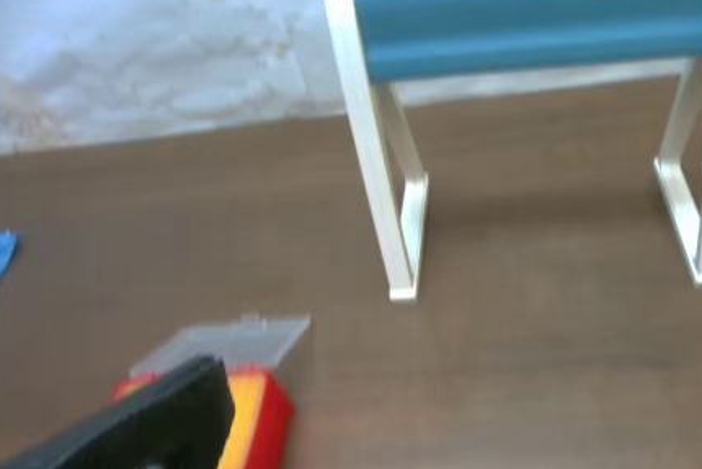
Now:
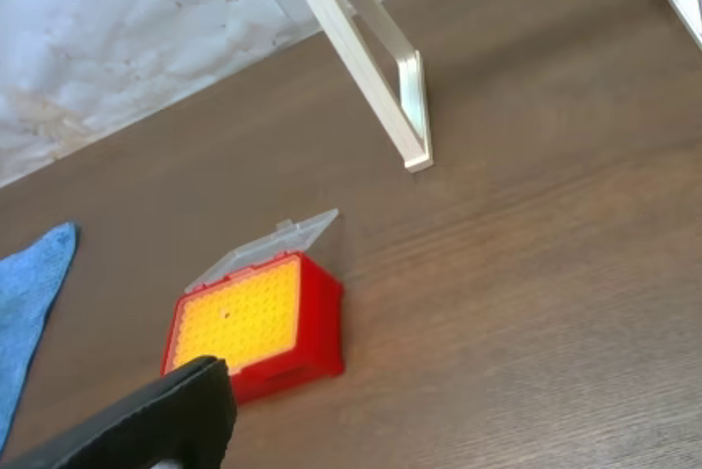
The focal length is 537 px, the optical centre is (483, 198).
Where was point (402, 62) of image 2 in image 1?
[410, 183]
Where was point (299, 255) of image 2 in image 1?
[266, 374]
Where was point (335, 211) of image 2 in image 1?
[307, 320]
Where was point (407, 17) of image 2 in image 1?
[425, 134]
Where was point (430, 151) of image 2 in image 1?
[417, 286]
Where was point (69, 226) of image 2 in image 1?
[9, 236]
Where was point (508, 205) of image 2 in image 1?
[481, 371]
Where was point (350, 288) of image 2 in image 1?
[302, 412]
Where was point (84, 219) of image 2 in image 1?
[25, 231]
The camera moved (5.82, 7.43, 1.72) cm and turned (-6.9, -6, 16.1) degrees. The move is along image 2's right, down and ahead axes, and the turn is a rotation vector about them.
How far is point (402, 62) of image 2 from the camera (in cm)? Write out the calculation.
In image 1: (410, 183)
Lens distortion: small
Corrected for the turn = (410, 183) rotated by (6.9, 6, -16.1) degrees = (455, 132)
Shift in y = 132 − 62 = 70 px
Pixels from centre = 132 − 198 = -66 px
Depth = (focal length × move down − pixels from centre × move ahead) ÷ shift = (537 × 7.43 − (-66) × 1.72) ÷ 70 = (3989.91 − (-113.52)) ÷ 70 = 4103.43 ÷ 70 = 58.6 cm
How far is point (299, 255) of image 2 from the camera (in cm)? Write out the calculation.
In image 1: (266, 374)
Lens distortion: small
Corrected for the turn = (266, 374) rotated by (6.9, 6, -16.1) degrees = (379, 343)
Shift in y = 343 − 255 = 88 px
Pixels from centre = 343 − 198 = 145 px
Depth = (focal length × move down − pixels from centre × move ahead) ÷ shift = (537 × 7.43 − 145 × 1.72) ÷ 88 = (3989.91 − 249.4) ÷ 88 = 3740.51 ÷ 88 = 42.5 cm
